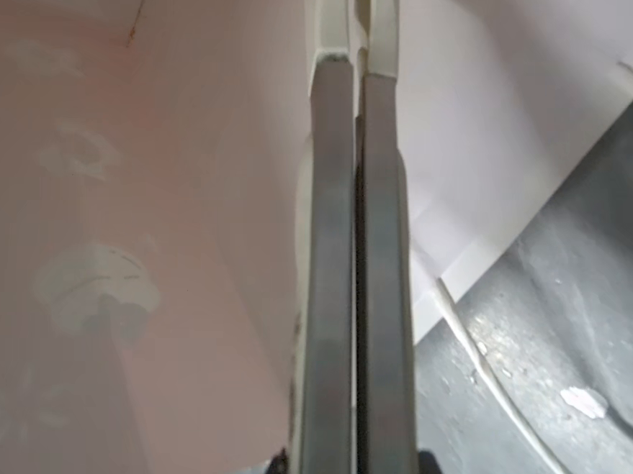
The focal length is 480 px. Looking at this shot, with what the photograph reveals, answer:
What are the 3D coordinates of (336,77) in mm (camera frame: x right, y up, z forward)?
(5, 31, 97)

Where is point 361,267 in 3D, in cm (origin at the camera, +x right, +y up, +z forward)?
(0.9, -0.5, 8.8)

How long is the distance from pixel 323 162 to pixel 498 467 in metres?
0.139

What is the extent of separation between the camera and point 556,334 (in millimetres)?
157

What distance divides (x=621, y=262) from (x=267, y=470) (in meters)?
0.117

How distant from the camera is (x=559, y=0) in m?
0.140

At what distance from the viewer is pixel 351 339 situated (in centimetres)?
8.5

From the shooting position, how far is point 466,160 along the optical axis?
6.61 inches

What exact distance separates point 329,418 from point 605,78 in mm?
124

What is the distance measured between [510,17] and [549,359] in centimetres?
10.6

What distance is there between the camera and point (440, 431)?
191 mm

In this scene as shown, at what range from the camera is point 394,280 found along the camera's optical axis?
0.087 metres

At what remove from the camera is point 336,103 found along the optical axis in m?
0.096

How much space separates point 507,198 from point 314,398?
0.110 m

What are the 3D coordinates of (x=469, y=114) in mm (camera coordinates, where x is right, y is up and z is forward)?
(54, 41, 164)

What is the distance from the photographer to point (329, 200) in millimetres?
90

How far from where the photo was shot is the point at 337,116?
0.312 feet
